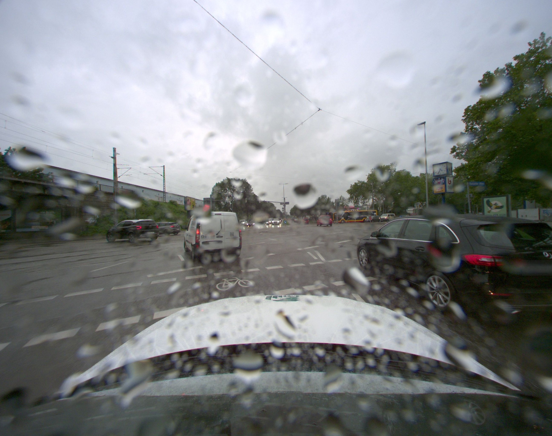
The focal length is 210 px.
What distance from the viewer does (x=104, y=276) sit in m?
5.84

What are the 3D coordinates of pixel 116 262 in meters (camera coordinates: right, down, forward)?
(-6.21, 1.71, 7.85)

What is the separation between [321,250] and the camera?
921 centimetres

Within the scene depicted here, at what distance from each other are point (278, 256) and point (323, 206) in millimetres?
67868

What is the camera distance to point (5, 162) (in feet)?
113

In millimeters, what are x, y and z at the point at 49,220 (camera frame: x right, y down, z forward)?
(-28295, 458, 25405)

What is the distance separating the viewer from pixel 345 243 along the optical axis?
11.1 meters

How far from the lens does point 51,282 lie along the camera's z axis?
211 inches

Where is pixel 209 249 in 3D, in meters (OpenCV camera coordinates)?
(-2.37, 1.08, 6.93)

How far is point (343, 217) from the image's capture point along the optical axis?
55360 mm

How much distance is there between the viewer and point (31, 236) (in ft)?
80.6

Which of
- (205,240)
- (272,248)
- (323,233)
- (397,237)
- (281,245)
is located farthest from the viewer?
(323,233)

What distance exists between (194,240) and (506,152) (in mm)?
28377

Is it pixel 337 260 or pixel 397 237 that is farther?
pixel 337 260

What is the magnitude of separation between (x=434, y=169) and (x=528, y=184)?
50.9 ft

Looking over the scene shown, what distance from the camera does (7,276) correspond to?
6.22 metres

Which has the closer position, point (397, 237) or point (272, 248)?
point (397, 237)

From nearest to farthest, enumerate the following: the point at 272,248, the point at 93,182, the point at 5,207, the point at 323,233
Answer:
the point at 272,248 → the point at 323,233 → the point at 5,207 → the point at 93,182

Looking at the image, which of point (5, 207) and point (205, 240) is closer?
point (205, 240)

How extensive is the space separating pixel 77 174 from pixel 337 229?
68.4 meters

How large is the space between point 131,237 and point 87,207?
21427mm

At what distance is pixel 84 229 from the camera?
27.8 m

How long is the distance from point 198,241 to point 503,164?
29.5m
